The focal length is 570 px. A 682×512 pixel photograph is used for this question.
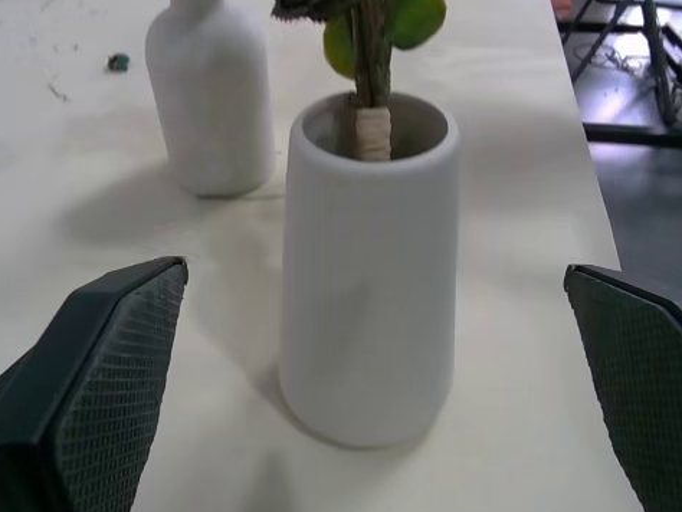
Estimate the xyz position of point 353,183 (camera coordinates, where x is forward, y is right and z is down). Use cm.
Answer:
(17.1, 0.4, -2.2)

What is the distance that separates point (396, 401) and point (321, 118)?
10.9 cm

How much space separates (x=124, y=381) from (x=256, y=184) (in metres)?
0.30

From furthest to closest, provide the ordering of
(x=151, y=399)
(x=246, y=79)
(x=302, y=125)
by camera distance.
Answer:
(x=246, y=79) → (x=302, y=125) → (x=151, y=399)

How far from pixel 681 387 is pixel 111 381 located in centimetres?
7.1

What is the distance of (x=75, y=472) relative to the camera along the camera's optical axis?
0.204 feet

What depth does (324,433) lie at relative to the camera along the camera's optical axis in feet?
0.76

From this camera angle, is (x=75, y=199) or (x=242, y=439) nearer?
(x=242, y=439)

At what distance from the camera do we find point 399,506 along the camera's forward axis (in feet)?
0.72

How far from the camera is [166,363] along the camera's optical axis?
0.305 ft

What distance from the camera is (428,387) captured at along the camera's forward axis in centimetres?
22.2

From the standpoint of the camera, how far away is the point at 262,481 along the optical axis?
22.5 cm

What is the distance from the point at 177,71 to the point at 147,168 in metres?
0.11

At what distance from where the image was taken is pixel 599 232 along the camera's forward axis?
0.35 m

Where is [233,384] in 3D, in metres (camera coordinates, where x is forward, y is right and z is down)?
(0.258, -0.049, 0.058)

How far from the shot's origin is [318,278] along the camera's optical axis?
0.636 feet

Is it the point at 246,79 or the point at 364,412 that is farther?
the point at 246,79

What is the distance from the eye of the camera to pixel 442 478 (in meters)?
0.23

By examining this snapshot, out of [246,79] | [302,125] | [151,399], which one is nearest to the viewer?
[151,399]

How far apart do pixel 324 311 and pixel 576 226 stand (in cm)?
22.1

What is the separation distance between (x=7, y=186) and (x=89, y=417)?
1.251 ft

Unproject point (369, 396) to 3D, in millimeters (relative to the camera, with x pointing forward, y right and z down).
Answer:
(213, 10, 52)
